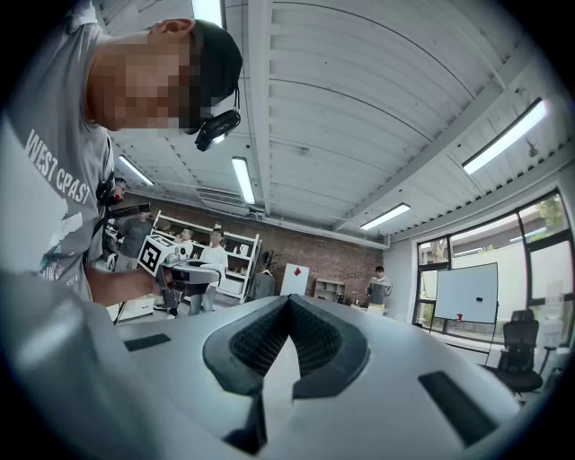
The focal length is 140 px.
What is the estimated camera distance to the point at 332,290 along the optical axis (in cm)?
285.5

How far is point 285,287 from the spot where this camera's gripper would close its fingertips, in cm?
263.3

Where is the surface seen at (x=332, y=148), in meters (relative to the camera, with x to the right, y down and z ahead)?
(0.596, -1.107, 1.635)

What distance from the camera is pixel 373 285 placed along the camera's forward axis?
97.53 inches

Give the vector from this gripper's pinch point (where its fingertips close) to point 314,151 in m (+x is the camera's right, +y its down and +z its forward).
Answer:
(0.370, -1.158, 1.622)

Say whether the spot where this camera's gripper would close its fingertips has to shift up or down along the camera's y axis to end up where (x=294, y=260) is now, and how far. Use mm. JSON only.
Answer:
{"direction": "down", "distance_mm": 634}

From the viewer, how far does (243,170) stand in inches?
76.05

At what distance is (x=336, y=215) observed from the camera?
3032mm

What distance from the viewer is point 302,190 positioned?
8.231 feet

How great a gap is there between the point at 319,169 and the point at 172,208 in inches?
160.17

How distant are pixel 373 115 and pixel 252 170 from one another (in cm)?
204.4

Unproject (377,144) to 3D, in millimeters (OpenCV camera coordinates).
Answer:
(1136, -1102, 1384)

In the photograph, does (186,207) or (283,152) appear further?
(186,207)

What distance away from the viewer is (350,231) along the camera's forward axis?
316.5cm

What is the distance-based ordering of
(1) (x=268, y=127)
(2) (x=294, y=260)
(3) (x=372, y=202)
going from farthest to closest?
(2) (x=294, y=260), (3) (x=372, y=202), (1) (x=268, y=127)

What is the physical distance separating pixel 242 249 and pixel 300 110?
259.9cm

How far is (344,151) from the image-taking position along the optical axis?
163.3 centimetres

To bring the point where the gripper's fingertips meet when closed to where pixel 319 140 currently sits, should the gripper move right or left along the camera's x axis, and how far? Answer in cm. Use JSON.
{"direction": "right", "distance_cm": 40.6}

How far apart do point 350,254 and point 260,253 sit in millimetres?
2128

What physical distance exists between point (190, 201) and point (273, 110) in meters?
3.310

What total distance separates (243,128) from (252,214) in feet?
6.281

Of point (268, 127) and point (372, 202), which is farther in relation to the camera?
point (372, 202)

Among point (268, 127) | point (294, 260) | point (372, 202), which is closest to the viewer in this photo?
point (268, 127)

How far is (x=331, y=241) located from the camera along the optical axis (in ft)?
10.276

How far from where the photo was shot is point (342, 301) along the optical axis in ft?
9.081

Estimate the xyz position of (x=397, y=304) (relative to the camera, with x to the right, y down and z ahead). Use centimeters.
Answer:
(241.3, 164.4, 232.0)

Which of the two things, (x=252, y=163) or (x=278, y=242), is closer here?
(x=252, y=163)
